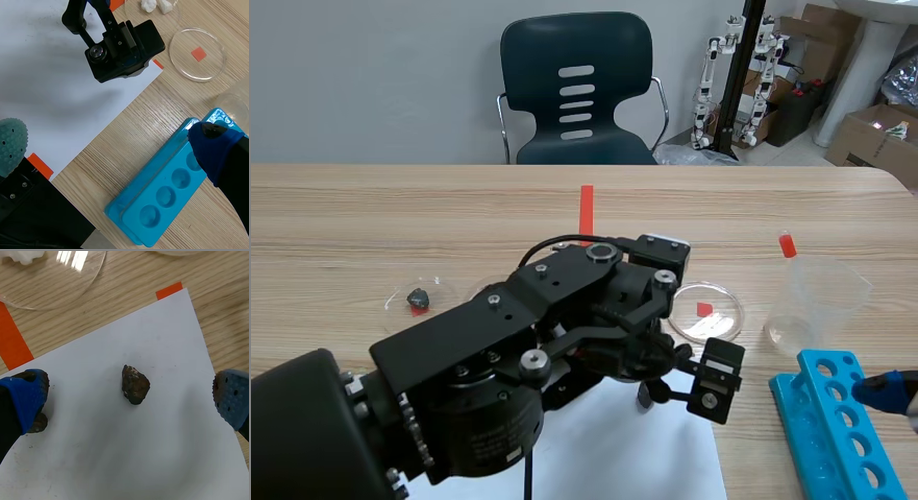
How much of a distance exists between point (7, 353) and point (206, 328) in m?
0.14

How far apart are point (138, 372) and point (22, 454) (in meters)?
0.11

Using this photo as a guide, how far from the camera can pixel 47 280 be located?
0.13 metres

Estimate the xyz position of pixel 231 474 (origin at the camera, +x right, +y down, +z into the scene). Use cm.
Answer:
(9.5, 8.8, 18.3)

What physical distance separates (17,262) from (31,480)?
0.16 metres

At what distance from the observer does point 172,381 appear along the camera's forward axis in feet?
0.52

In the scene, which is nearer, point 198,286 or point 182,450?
point 198,286

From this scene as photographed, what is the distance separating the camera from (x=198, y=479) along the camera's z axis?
0.18 metres

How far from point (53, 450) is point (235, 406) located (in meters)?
0.13

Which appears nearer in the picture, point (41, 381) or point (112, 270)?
point (41, 381)

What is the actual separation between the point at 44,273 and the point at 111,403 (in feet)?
0.33

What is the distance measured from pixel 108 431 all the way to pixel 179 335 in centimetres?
9.0

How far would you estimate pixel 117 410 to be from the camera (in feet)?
0.51

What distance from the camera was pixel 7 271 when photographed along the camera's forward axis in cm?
12.7

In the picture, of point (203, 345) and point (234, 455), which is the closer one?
point (203, 345)

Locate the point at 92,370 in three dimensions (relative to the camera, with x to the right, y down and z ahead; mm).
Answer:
(-23, -4, 148)

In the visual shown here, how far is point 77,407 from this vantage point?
152 mm

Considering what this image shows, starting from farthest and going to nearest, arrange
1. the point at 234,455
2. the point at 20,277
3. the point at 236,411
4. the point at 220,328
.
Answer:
the point at 234,455 > the point at 220,328 > the point at 20,277 > the point at 236,411

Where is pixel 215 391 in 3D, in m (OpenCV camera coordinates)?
(0.048, 0.009, 0.111)

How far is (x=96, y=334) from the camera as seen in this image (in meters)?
0.14

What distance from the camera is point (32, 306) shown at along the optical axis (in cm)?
13.3

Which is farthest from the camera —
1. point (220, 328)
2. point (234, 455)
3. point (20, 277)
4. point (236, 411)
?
point (234, 455)

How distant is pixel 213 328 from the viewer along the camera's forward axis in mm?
153
